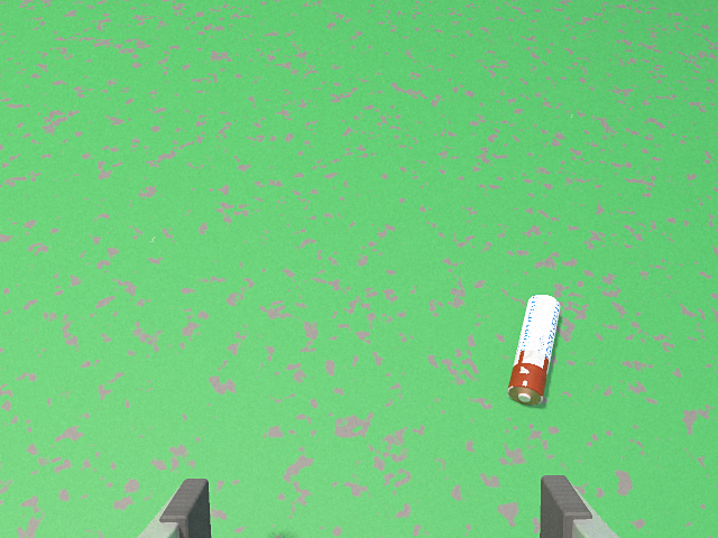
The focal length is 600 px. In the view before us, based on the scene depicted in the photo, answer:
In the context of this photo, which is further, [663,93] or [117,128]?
[663,93]

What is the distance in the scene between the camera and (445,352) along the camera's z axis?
0.873 ft

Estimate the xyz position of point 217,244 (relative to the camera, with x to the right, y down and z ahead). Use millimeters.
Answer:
(-70, -12, 299)

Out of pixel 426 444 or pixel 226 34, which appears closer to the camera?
pixel 426 444

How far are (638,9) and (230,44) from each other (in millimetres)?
319

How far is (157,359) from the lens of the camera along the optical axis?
0.257 meters

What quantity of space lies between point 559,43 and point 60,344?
0.380m

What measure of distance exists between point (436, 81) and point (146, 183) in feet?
0.648

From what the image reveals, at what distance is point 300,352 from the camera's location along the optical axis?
0.262 metres

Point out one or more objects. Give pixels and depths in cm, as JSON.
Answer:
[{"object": "battery", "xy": [534, 351], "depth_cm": 25.2}]

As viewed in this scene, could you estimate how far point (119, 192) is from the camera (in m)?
0.318

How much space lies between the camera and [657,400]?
0.842 feet

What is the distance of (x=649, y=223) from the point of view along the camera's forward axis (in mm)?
324

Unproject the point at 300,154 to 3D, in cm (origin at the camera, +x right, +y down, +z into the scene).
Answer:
(-3.4, -6.6, 34.5)

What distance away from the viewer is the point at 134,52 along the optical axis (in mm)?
401

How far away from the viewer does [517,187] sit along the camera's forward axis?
337mm

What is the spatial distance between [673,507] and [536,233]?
0.464 feet

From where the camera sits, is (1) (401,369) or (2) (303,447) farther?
(1) (401,369)
